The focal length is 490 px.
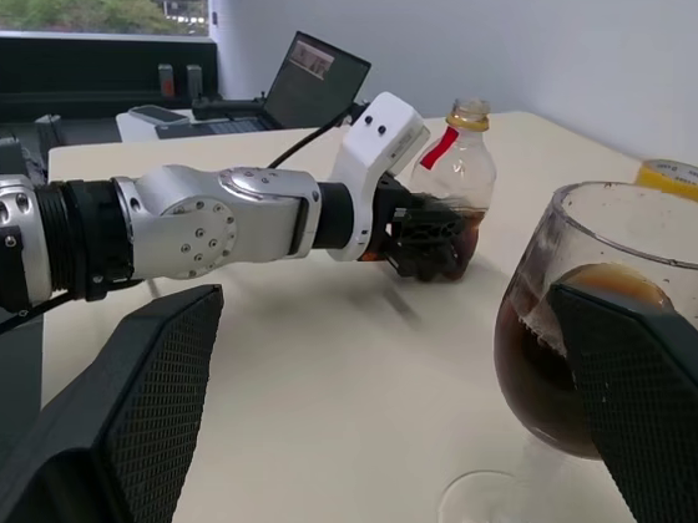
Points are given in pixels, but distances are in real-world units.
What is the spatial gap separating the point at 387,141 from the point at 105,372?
268 millimetres

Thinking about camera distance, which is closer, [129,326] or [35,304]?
[129,326]

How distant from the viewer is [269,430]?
0.275 m

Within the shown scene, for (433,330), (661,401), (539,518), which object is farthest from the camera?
(433,330)

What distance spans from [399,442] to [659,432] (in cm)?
22.0

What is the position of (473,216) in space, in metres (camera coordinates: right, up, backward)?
(0.096, 0.035, -0.384)

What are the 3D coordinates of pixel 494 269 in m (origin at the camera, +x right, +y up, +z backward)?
(0.124, -0.007, -0.423)

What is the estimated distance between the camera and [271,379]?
0.304 m

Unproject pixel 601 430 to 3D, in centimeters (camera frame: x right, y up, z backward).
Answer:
(4.4, -2.9, -8.7)

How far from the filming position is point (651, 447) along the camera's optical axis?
73mm

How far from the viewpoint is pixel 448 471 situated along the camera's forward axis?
0.869 ft

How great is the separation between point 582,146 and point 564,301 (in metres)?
0.717

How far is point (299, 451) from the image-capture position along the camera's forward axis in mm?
267

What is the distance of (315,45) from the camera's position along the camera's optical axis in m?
0.926

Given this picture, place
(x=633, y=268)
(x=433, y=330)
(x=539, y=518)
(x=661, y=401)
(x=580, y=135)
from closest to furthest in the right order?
1. (x=661, y=401)
2. (x=633, y=268)
3. (x=539, y=518)
4. (x=433, y=330)
5. (x=580, y=135)

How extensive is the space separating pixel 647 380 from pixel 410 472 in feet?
0.690

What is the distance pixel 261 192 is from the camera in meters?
0.294

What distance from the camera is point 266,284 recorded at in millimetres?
379

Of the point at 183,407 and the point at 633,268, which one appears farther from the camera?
the point at 633,268

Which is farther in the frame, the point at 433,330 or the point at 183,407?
the point at 433,330

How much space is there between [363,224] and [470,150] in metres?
0.105

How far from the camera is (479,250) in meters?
0.446

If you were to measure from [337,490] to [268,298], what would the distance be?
0.155 metres
